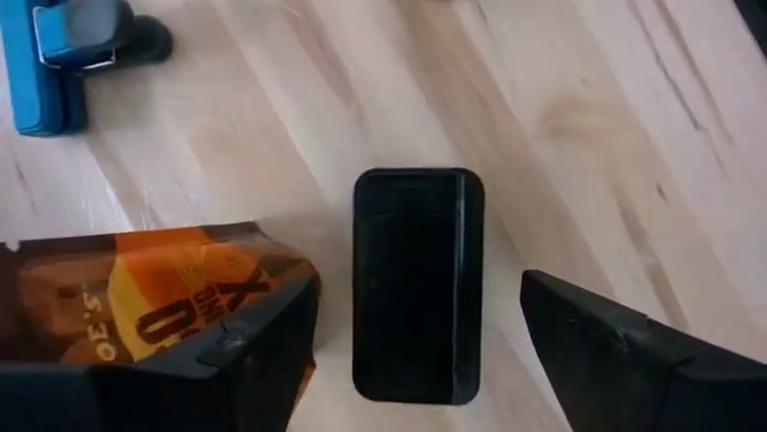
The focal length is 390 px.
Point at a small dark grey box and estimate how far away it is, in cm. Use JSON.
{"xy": [417, 282], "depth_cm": 9.1}
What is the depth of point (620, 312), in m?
0.076
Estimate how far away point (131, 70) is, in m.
0.179
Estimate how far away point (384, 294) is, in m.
0.092
